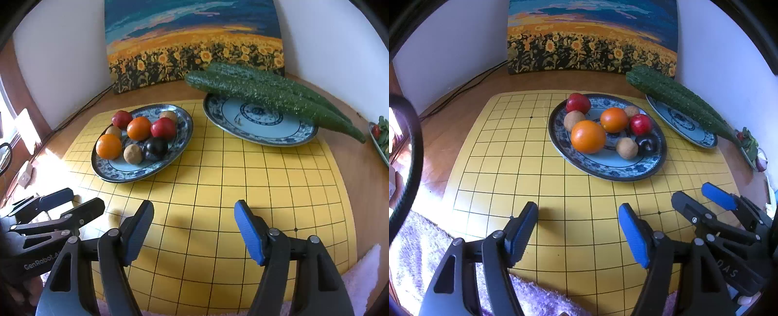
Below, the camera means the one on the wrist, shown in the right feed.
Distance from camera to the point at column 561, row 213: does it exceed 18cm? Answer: no
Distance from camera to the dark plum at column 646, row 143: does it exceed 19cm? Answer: no
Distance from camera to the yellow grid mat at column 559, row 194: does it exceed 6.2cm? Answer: yes
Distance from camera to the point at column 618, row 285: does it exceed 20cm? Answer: no
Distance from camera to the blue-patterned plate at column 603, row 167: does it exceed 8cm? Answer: yes
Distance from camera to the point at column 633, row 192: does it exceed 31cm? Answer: no
